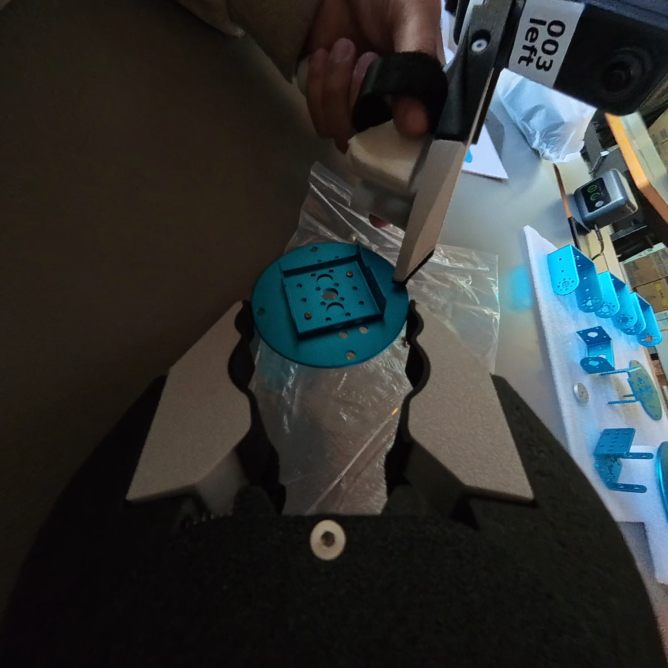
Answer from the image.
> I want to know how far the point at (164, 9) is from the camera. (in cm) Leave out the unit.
18.3
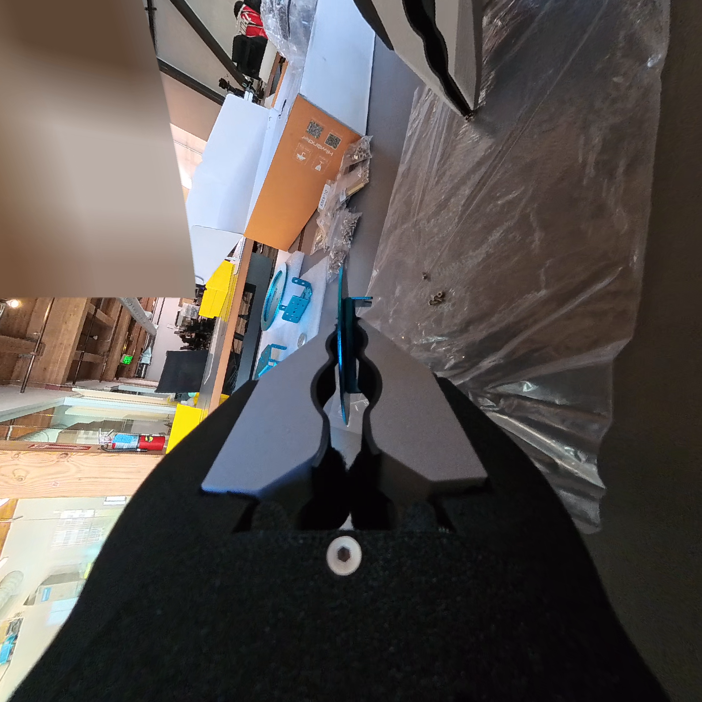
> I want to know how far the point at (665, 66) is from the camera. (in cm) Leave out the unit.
11.2
